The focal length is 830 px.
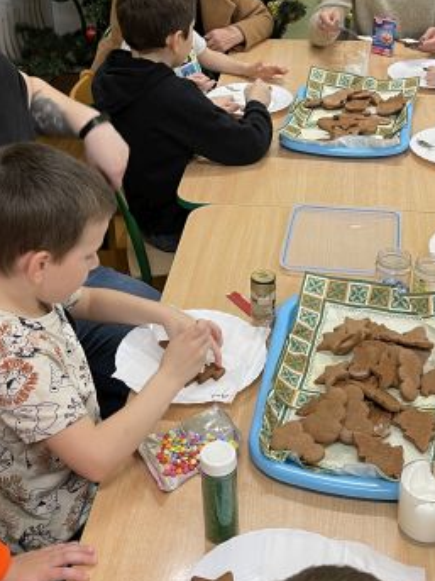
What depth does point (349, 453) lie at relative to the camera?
140cm

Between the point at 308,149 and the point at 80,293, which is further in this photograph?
the point at 308,149

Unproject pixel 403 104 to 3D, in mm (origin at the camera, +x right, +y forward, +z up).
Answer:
(609, 2634, 609)

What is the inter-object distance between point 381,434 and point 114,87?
144cm

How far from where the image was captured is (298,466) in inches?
54.5

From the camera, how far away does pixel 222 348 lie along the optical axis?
1.67 metres

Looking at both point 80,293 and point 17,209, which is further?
point 80,293

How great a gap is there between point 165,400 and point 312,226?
2.64 ft

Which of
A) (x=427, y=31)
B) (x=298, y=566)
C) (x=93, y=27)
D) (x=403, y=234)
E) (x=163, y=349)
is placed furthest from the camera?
(x=93, y=27)

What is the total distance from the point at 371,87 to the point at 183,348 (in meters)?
1.63

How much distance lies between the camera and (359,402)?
1.47 metres

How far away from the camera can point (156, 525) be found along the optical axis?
1.34m

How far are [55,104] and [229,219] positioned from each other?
0.62 metres

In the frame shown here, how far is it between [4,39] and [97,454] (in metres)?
3.78

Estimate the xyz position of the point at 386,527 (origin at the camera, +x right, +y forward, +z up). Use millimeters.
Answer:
(263, 1310, -364)

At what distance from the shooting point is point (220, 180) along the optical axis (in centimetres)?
238

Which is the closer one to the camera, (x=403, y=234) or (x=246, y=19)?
(x=403, y=234)

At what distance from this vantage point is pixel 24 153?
4.96 ft

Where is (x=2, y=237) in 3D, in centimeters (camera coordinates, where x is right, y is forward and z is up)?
(-37, 144, 9)

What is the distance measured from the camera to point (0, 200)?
1.44 m

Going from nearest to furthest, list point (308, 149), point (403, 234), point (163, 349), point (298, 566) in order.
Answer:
1. point (298, 566)
2. point (163, 349)
3. point (403, 234)
4. point (308, 149)

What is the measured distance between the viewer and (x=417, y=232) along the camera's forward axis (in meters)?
2.05

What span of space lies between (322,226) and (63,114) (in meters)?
0.81
